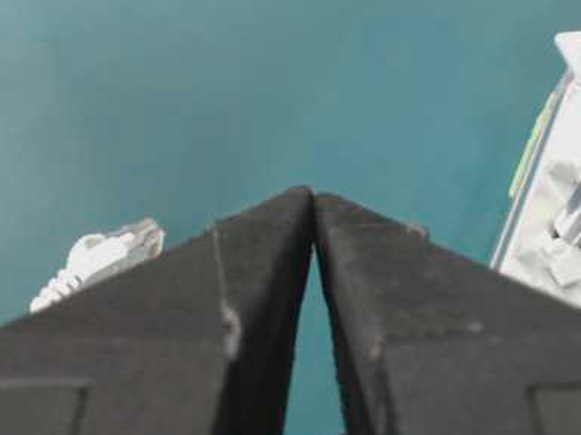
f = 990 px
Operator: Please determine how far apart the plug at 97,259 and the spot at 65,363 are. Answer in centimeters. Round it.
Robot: ~17 cm
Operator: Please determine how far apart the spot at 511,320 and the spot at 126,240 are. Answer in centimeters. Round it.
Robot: ~18 cm
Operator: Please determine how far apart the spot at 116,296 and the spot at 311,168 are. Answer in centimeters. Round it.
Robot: ~21 cm
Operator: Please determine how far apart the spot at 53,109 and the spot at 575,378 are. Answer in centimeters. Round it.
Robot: ~24 cm
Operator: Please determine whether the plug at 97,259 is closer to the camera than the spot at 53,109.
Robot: Yes
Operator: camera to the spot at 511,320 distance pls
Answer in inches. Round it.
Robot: Approximately 4 in.
